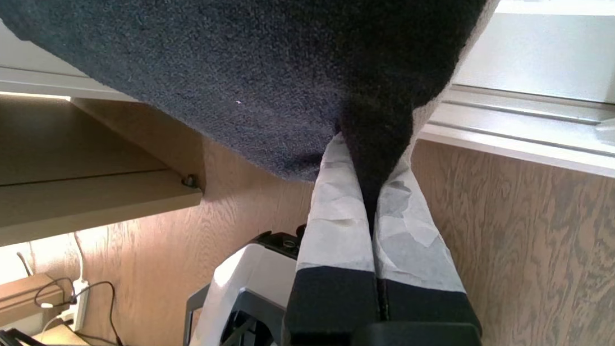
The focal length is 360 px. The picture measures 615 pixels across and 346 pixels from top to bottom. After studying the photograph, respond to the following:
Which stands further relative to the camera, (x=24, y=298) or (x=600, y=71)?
(x=24, y=298)

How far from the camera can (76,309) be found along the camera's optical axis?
1718mm

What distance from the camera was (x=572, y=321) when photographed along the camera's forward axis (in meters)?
0.66

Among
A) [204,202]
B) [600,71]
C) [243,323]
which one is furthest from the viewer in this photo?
[204,202]

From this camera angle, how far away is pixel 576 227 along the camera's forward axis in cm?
63.0

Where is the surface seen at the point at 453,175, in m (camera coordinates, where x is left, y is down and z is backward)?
(-0.297, 0.005, -0.722)

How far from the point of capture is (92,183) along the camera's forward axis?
0.96 meters

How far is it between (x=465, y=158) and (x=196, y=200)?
2.598 ft

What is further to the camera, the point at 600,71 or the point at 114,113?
the point at 114,113

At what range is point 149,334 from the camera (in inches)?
58.30

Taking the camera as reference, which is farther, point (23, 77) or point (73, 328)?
point (73, 328)

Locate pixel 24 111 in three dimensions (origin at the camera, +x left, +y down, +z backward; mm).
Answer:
(940, -205, -1249)

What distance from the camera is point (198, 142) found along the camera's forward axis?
111.0 centimetres

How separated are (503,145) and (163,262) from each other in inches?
46.36

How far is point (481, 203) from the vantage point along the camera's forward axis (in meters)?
0.70

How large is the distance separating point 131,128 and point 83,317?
1051 millimetres

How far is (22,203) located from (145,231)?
0.59 metres

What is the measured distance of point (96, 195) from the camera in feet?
3.01

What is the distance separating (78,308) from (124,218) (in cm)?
109.8

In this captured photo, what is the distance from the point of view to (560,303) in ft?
2.17

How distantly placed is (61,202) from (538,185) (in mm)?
1003

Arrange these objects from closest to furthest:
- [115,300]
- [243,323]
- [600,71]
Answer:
[600,71], [243,323], [115,300]

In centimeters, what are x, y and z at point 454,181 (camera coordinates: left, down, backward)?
(-30.1, 1.6, -72.3)
